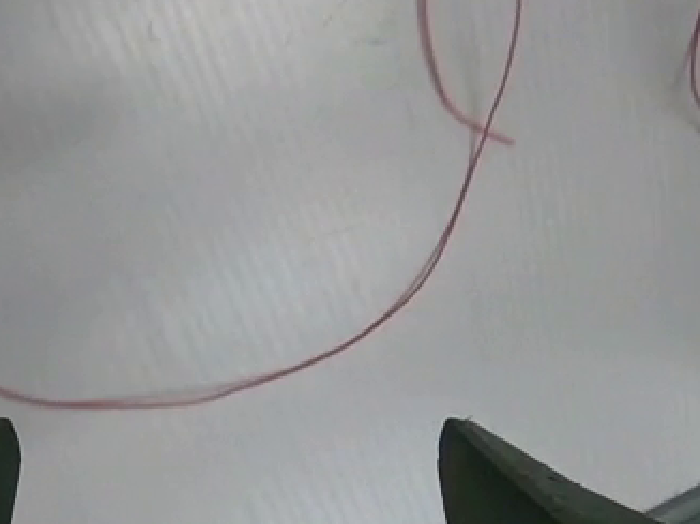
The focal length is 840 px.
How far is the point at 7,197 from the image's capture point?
0.23 metres

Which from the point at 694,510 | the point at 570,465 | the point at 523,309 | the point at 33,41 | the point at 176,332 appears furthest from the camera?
the point at 694,510

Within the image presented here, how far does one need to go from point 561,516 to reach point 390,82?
0.19 m

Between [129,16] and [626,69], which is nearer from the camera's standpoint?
[129,16]

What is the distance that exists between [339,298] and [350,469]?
0.07m

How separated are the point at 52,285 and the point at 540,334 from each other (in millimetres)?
177

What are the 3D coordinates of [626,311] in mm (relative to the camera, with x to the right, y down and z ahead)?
(102, 19, 331)

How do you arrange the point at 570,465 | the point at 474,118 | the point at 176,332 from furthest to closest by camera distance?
the point at 570,465
the point at 474,118
the point at 176,332

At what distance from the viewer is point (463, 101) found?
0.28m

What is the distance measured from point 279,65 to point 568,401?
17.2 centimetres

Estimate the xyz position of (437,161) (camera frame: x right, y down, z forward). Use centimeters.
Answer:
(2.7, -3.2, 28.5)

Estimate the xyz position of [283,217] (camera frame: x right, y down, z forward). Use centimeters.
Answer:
(-2.3, -1.4, 26.9)

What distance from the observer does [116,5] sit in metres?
0.23

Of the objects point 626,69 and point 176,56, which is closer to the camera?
point 176,56

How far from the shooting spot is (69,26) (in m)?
0.23

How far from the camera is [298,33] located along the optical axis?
25.6 centimetres

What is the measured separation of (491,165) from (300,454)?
11.9 cm

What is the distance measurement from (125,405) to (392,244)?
0.10m

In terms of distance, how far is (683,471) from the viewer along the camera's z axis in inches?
14.52

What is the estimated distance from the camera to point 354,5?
26.0 cm

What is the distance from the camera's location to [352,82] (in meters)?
0.27

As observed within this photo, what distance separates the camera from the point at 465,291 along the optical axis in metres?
0.30
